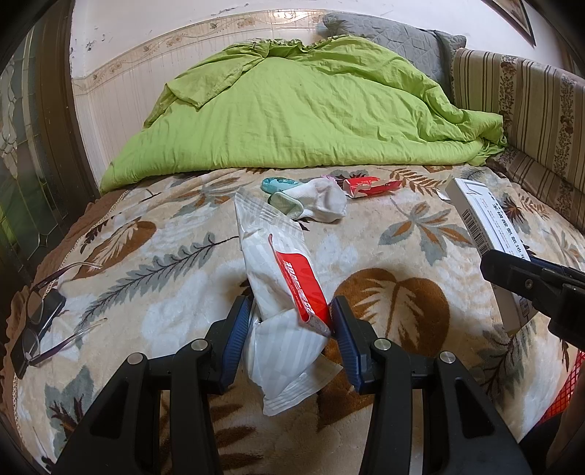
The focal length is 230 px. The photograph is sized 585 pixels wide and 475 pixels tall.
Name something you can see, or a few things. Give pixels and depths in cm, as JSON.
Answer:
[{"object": "white-and-red wrapper", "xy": [282, 278], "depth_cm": 10.4}, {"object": "white sock", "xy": [322, 201], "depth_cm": 28.9}, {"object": "green quilt", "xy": [293, 117], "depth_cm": 48.4}, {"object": "red wrapper", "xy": [369, 185], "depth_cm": 32.3}, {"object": "bed", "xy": [154, 256], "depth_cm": 26.1}]

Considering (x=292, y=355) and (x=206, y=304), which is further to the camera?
(x=206, y=304)

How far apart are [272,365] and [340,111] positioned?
0.60 m

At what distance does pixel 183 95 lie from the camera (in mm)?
476

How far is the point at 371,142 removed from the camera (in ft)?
1.62

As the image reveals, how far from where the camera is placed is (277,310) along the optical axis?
0.10 meters

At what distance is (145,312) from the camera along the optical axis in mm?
186

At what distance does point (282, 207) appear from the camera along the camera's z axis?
288mm

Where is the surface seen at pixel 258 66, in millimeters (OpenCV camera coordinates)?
(-97, -527, 510)

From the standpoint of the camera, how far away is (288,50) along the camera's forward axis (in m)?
0.58

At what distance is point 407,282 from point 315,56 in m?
0.83

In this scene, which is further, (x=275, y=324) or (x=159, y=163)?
(x=159, y=163)

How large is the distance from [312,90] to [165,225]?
51.3 centimetres

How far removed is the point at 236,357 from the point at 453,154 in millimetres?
704

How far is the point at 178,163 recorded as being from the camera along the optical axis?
18.00 inches

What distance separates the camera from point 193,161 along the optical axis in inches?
18.11

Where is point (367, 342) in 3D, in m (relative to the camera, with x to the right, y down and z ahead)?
(0.029, 0.038, 0.077)

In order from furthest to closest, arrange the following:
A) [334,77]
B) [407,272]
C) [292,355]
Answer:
[334,77] → [407,272] → [292,355]
